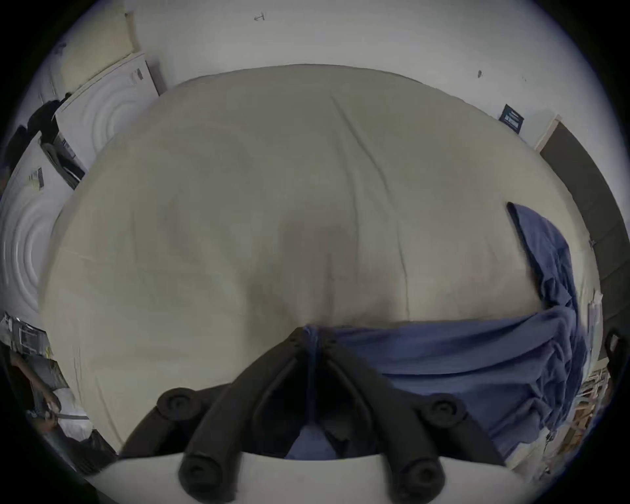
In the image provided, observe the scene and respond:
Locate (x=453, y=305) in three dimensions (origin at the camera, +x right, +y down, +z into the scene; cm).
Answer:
(10.8, 4.1, 11.6)

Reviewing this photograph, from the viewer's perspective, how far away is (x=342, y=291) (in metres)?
0.120

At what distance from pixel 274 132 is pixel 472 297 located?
27.3 centimetres

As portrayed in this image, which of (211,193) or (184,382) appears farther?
(211,193)

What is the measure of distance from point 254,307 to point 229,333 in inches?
0.97

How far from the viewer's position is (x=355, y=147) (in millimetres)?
184

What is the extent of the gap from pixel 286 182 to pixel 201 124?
23.2 centimetres

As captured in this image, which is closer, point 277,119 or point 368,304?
point 368,304

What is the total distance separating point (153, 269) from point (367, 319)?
17.8cm

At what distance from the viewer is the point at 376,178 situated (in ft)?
0.536

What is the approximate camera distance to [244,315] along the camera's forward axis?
0.112m

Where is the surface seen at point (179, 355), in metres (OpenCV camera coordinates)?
(-0.098, 0.074, 0.097)

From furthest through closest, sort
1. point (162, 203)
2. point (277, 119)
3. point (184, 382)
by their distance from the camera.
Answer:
point (277, 119) → point (162, 203) → point (184, 382)

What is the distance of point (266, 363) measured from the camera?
7.1 cm

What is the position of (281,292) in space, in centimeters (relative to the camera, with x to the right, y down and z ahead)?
(-2.3, 2.6, 11.9)

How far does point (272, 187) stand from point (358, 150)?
0.104m

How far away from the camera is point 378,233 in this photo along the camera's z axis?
138 mm

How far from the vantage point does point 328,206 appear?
14.8cm

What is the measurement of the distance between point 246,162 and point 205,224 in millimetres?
79

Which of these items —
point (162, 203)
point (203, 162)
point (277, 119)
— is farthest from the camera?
point (277, 119)

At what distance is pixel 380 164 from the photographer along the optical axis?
17.3 centimetres

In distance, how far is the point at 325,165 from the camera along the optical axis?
168mm

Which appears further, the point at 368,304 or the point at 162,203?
the point at 162,203
